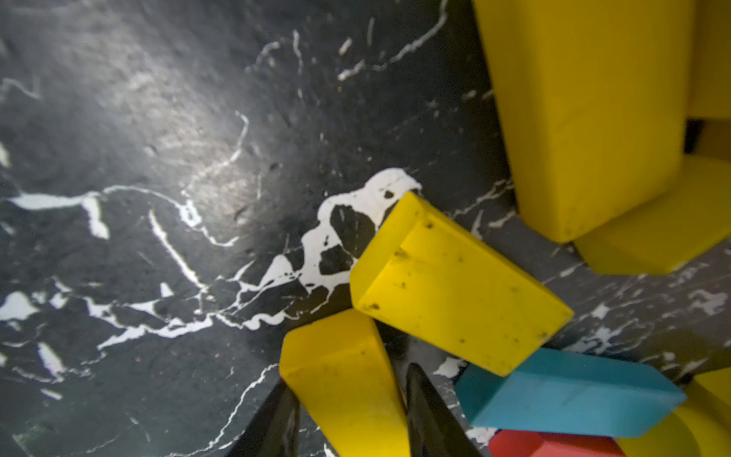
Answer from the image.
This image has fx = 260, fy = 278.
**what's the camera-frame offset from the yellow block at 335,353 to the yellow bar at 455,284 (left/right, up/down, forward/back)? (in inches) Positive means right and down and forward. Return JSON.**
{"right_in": 1.2, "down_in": -0.8, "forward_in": -0.3}

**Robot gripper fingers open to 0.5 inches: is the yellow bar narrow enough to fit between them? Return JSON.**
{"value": false}

